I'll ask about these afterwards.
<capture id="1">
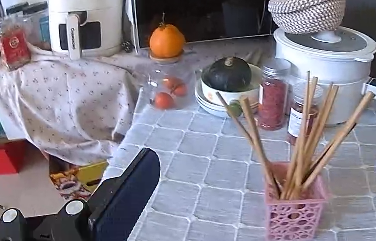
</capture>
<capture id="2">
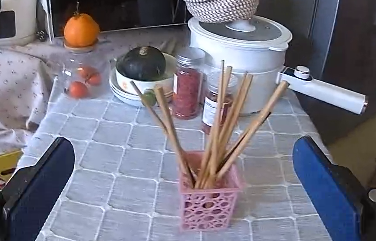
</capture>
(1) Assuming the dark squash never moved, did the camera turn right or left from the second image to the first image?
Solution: left
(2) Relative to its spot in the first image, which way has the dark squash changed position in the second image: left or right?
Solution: left
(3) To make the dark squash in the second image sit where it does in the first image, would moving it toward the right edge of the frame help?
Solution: yes
